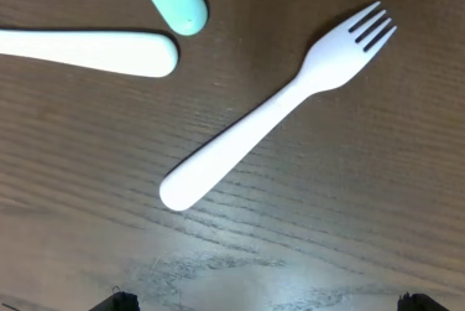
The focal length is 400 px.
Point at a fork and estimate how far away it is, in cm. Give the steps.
Position in the image: (345, 48)
Edges: (166, 204), (382, 18)
Size in the image = sqrt((382 - 166)^2 + (204 - 18)^2) = 285 px
Actual size: about 15.7 cm
Depth = focal length * actual size / size in the image = 400 * 15.7 / 285 = 22.0 cm
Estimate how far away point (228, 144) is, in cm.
22.6
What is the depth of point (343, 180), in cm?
23.1
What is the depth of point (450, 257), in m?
0.240
